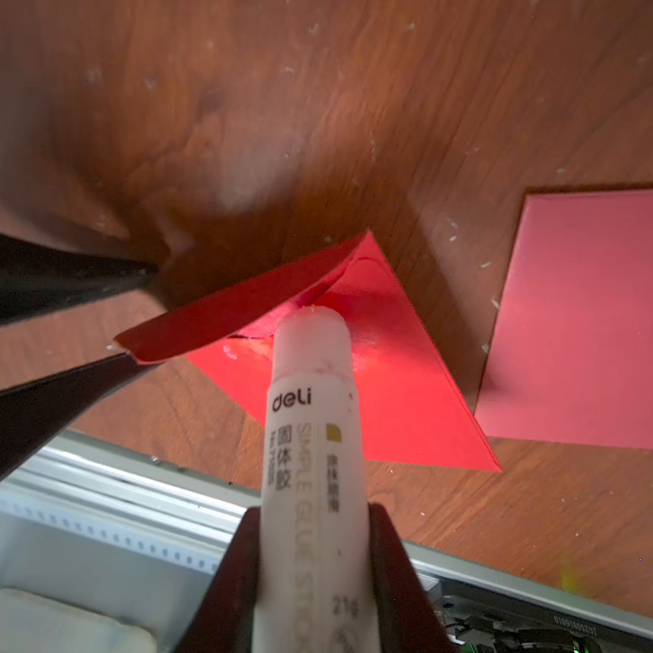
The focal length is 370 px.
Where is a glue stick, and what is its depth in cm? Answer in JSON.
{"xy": [313, 610], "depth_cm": 6.1}
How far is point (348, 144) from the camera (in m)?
0.111
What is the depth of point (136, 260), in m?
0.145
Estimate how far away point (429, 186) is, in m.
0.115
